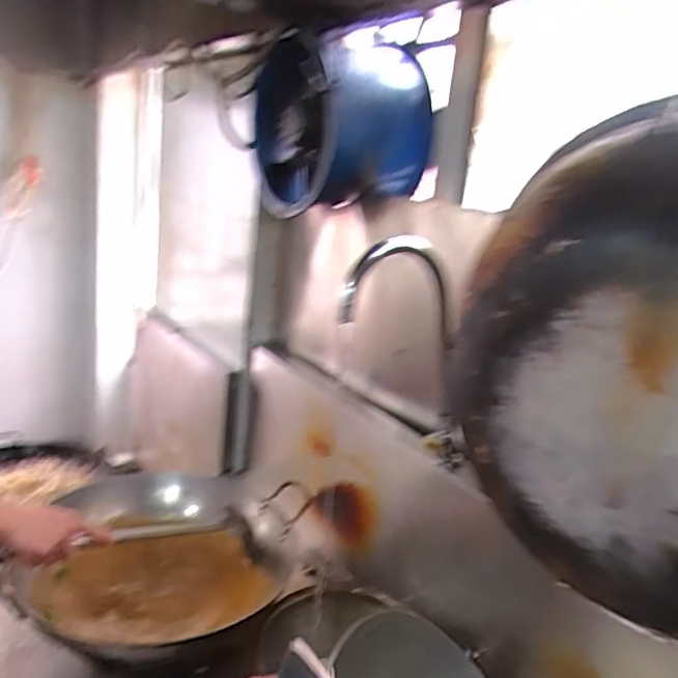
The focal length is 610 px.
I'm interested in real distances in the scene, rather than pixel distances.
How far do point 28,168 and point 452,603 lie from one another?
198.9cm

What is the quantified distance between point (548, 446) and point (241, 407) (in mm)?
1165

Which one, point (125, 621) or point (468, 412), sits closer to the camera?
point (468, 412)

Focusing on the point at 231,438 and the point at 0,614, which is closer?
the point at 0,614

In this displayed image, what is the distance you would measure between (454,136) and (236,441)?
986mm

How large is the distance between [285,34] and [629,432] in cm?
102.3

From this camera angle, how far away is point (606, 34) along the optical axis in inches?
38.05

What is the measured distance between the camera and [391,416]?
4.044 feet

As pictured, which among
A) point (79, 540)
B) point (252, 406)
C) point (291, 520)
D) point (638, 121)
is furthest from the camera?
point (252, 406)

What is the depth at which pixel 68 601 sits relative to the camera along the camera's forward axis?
1.017 m

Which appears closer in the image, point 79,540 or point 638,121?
point 638,121

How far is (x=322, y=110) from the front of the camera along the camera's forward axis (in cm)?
112.3

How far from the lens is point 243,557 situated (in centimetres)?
116.4

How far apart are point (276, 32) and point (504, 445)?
3.406ft

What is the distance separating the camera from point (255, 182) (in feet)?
4.917

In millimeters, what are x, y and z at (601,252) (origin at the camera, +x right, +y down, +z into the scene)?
(221, -73, 509)

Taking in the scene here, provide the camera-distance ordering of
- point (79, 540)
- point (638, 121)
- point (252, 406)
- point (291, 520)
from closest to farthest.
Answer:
point (638, 121) → point (79, 540) → point (291, 520) → point (252, 406)

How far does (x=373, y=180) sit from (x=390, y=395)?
0.433 m

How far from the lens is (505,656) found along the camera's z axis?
914 millimetres

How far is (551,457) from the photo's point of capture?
568mm

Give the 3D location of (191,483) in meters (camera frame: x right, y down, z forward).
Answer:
(-0.319, 0.313, 1.309)

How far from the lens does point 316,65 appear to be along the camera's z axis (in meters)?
1.166

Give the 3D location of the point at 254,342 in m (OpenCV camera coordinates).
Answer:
(-0.211, 0.009, 1.512)
